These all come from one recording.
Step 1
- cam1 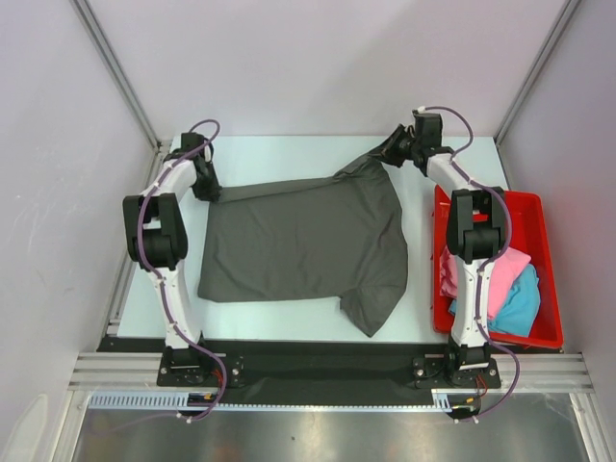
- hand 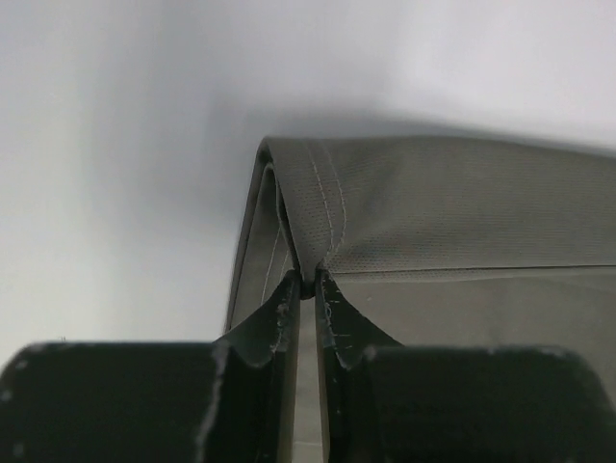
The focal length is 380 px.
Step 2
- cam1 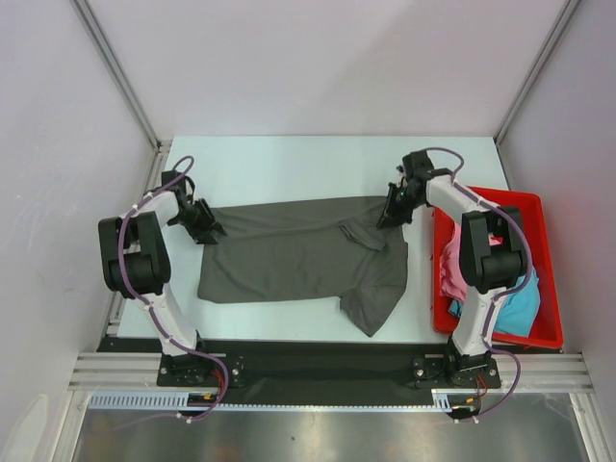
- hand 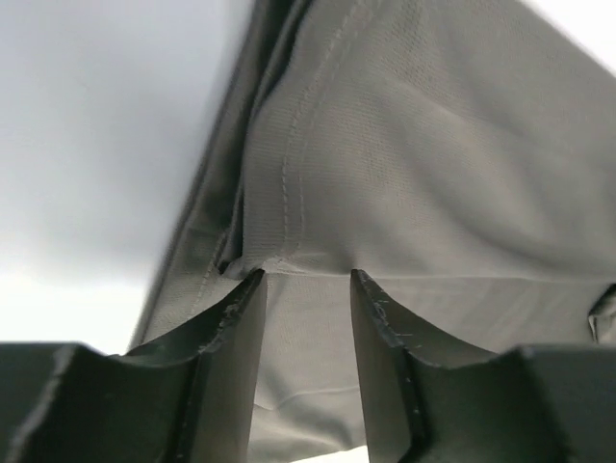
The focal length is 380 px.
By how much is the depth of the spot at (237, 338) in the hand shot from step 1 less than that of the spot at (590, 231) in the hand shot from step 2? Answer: 6.1 inches
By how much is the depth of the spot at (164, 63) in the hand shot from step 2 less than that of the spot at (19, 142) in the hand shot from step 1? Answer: 1.8 inches
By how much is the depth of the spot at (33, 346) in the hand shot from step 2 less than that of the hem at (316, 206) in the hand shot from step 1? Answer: 4.0 inches
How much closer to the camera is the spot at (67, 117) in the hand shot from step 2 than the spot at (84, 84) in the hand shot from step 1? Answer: 1.6 inches
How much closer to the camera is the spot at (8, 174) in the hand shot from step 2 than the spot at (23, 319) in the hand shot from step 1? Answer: 2.9 inches
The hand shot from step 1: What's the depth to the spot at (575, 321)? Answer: roughly 8.2 inches
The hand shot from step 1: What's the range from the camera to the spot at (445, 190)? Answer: roughly 6.1 inches
